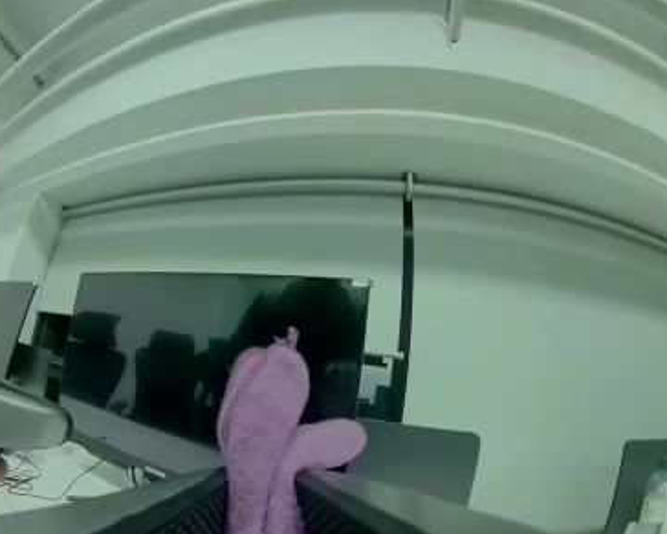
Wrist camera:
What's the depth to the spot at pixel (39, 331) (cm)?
Close to 88.8 centimetres.
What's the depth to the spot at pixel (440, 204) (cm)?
Close to 99.1 centimetres.
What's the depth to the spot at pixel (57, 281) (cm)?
Close to 95.5 centimetres.
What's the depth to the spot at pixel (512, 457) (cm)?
Close to 65.2 centimetres.
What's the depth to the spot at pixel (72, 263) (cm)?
Close to 99.0 centimetres.
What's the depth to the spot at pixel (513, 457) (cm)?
Close to 65.1 centimetres.
